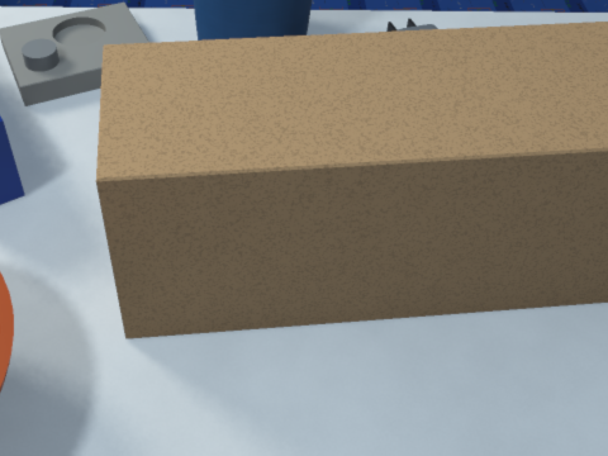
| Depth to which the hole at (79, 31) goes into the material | 0.5 cm |
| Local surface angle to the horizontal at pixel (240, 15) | 88° |
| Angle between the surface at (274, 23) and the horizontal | 88° |
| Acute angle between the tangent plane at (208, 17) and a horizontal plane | 87° |
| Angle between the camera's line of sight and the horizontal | 47° |
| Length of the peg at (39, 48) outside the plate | 0.9 cm |
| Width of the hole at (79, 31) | 3.0 cm |
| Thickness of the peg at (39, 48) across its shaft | 1.8 cm |
